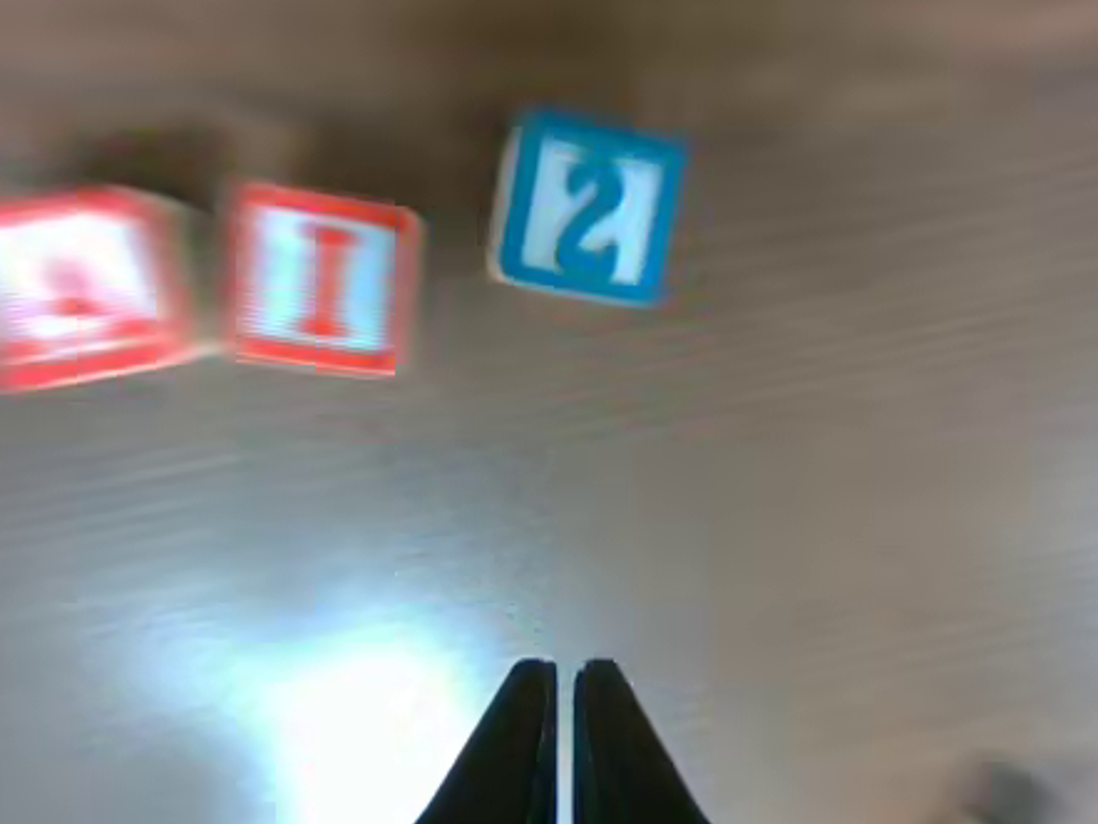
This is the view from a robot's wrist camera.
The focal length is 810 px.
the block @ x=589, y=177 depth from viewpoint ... 13.9 cm
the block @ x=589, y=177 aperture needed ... 3.1 cm
